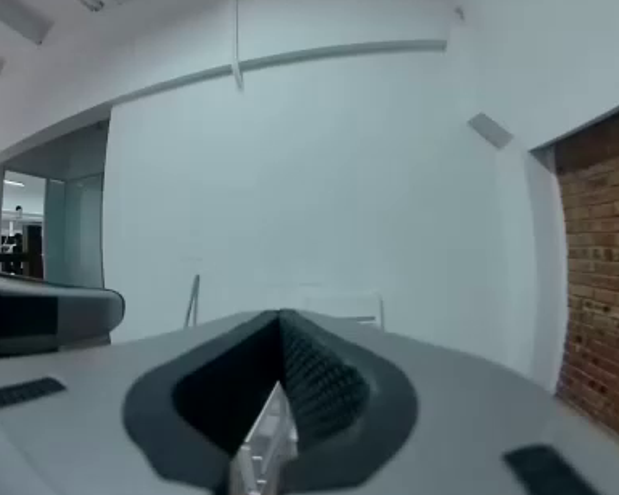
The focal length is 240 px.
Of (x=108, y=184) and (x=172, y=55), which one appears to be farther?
(x=108, y=184)

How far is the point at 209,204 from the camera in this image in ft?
3.778

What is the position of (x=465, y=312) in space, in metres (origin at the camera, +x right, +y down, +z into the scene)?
(0.747, 0.340, 1.112)

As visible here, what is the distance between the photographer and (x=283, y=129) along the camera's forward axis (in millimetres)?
1091

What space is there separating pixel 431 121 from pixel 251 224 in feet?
3.386

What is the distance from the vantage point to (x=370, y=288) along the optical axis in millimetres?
1132

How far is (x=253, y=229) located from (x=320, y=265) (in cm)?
36.3

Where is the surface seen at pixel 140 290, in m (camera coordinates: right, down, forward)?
(-0.947, 0.288, 1.228)

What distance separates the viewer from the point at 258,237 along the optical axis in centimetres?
115.0

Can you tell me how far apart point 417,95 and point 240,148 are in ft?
3.141

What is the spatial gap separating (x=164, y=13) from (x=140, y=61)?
441 millimetres

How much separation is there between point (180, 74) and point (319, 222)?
1172 mm

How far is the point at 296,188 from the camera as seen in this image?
1.115m

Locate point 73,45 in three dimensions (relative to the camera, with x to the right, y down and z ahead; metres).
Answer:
(-2.112, -1.661, 1.057)

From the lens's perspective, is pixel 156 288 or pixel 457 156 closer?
pixel 457 156

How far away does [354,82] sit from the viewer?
104.3cm

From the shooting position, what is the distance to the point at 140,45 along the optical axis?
1.039 m

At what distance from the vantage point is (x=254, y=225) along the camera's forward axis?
1146 mm

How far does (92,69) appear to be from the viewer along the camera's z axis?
3.519 feet

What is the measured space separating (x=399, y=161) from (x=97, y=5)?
9.383 ft
